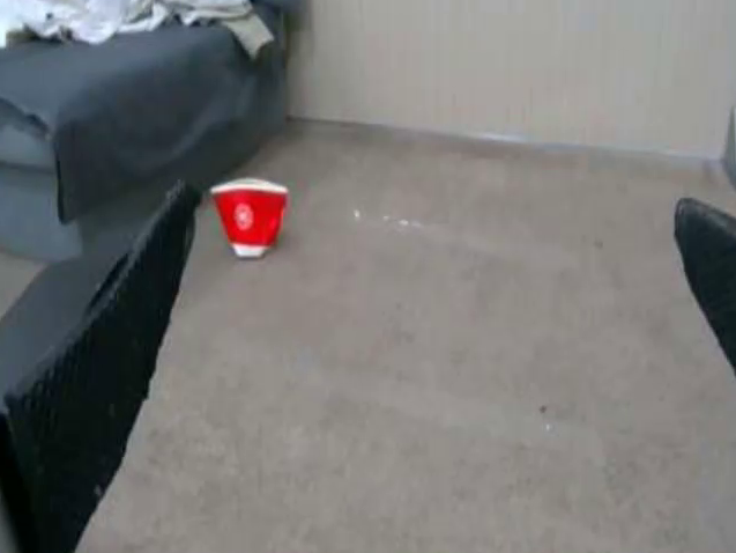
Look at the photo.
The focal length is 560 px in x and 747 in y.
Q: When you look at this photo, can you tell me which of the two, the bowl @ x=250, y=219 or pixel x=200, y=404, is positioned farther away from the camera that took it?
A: The bowl @ x=250, y=219, by depth.
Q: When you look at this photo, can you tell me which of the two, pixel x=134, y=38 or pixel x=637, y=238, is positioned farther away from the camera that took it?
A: Pixel x=134, y=38, by depth.
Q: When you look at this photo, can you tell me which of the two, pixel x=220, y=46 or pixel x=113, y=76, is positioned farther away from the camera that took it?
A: Pixel x=220, y=46, by depth.
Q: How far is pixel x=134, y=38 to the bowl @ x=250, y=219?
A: Just about 0.444 m.
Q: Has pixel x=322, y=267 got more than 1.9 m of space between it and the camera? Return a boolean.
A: False
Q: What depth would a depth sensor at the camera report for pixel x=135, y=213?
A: I'd say 1.183 m.
